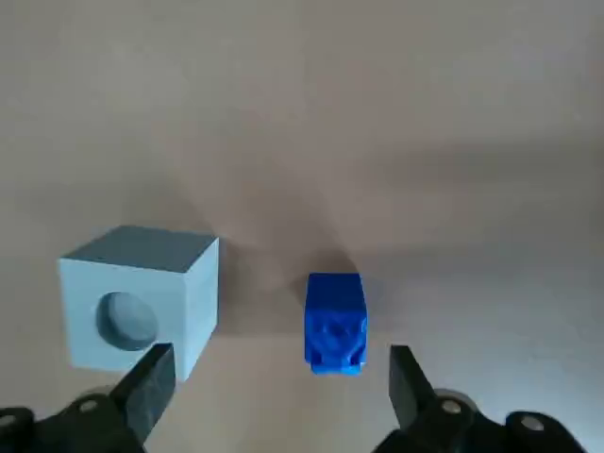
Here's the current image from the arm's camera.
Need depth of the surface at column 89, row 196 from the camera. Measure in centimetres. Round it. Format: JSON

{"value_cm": 32}

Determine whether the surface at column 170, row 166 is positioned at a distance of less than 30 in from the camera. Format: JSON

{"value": true}

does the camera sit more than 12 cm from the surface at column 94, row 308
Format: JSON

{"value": true}

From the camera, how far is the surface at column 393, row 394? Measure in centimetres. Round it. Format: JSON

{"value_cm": 13}

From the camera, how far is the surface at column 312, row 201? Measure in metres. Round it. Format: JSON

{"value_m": 0.31}

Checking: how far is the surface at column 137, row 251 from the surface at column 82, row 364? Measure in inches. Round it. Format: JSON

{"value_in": 4}

